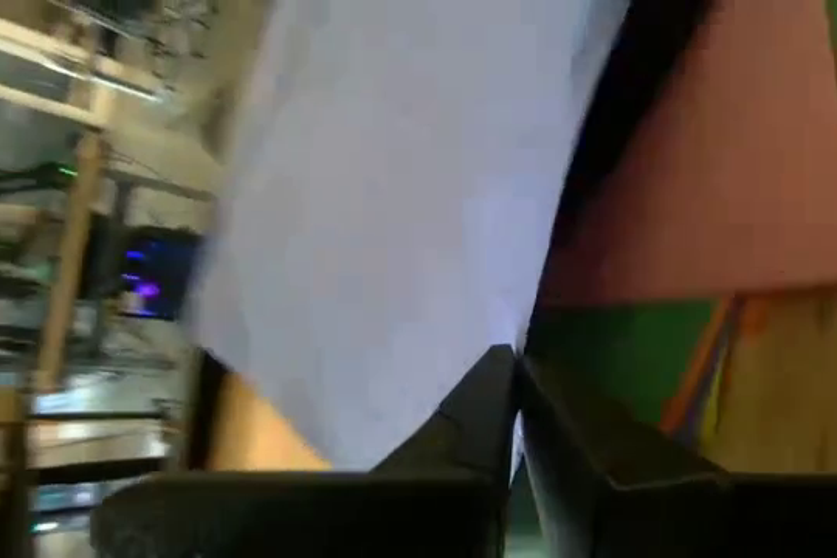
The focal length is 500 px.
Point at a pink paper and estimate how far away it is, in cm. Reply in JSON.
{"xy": [718, 217], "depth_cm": 12.1}
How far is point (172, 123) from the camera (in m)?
3.614
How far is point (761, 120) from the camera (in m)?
0.117
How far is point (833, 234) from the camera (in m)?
0.104
